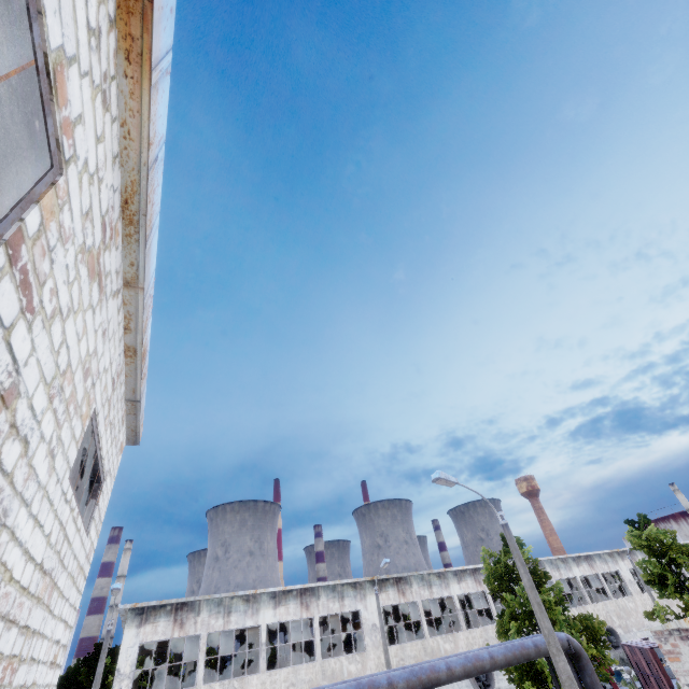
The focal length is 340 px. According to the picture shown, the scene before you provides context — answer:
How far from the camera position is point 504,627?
15828mm

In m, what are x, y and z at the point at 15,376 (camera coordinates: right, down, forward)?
(-2.44, 0.24, 2.55)

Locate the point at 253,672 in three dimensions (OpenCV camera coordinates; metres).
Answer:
(-9.70, 34.94, 36.72)

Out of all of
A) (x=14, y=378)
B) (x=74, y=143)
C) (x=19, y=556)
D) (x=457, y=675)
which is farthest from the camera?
(x=457, y=675)

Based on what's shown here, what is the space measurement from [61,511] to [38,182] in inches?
159

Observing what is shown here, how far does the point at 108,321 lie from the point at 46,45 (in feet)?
11.4

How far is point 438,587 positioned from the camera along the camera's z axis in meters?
32.1

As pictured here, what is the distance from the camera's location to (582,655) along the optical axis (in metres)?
13.2

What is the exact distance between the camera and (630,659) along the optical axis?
25.6 meters

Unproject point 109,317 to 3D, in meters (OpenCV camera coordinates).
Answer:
(-3.35, -0.39, 4.91)

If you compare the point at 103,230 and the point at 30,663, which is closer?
the point at 103,230

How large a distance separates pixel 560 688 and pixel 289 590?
19.8 metres

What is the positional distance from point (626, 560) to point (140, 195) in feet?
206

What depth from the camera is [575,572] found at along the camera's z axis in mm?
39656

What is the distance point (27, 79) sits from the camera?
2209mm

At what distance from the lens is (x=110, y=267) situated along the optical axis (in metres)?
4.50

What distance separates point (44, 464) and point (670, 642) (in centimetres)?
1978

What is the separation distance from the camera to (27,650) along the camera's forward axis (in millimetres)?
4016

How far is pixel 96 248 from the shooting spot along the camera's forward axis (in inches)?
150

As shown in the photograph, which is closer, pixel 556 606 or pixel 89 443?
pixel 89 443

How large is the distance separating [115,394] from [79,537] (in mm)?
2349

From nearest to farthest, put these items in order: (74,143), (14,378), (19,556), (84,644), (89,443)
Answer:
(14,378) → (74,143) → (19,556) → (89,443) → (84,644)

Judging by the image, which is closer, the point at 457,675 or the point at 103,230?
the point at 103,230
